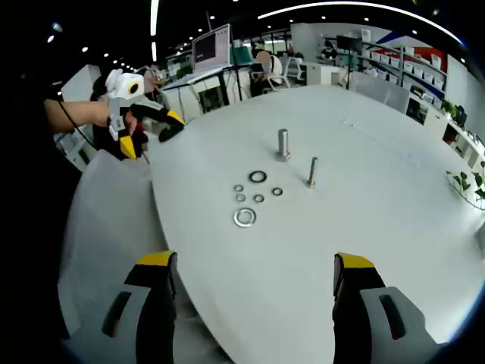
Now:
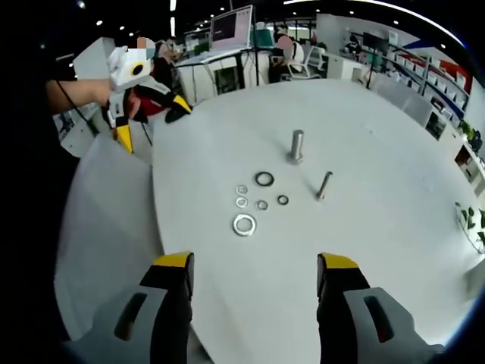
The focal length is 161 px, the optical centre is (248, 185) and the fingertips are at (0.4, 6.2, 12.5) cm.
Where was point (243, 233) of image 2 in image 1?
[244, 225]
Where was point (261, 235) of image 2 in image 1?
[261, 225]
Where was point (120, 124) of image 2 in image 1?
[122, 135]
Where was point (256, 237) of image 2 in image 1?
[257, 227]
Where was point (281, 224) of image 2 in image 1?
[278, 213]
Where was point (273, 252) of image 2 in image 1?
[274, 239]
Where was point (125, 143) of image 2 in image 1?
[128, 151]
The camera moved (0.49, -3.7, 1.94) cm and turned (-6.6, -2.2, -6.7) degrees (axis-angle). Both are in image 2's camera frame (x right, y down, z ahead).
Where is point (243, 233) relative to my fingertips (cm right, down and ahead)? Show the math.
Match in image 1: (244, 225)
Lens distortion: small
Corrected for the turn = (244, 225) rotated by (6.6, 2.2, 6.7) degrees = (247, 205)
Parallax in y = 205 − 233 = -28 px
Pixels from centre = 205 − 185 = 20 px
Depth = (focal length × move down − pixels from centre × move ahead) ÷ parallax = (161 × (-3.7) − 20 × 1.94) ÷ (-28) = (-595.7 − 38.8) ÷ (-28) = -634.5 ÷ (-28) = 22.7 cm
Right of the camera ≈ -0.8 cm
Down from the camera ≈ 6.9 cm
From the fingertips = (right, down, depth) − fingertips = (-0.8, 6.9, 22.7) − (0.4, 6.2, 12.5) = (-1.2, 0.7, 10.2) cm
If I closed now, would that point be between the fingertips? no
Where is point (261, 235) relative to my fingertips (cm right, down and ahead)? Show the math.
Match in image 1: (261, 225)
Lens distortion: small
Corrected for the turn = (261, 225) rotated by (6.6, 2.2, 6.7) degrees = (263, 207)
Parallax in y = 207 − 235 = -28 px
Pixels from centre = 207 − 185 = 22 px
Depth = (focal length × move down − pixels from centre × move ahead) ÷ parallax = (161 × (-3.7) − 22 × 1.94) ÷ (-28) = (-595.7 − 42.68) ÷ (-28) = -638.38 ÷ (-28) = 22.8 cm
Right of the camera ≈ 2.0 cm
Down from the camera ≈ 7.4 cm
From the fingertips = (right, down, depth) − fingertips = (2.0, 7.4, 22.8) − (0.4, 6.2, 12.5) = (1.6, 1.2, 10.3) cm
If I closed now, would that point be between the fingertips? no
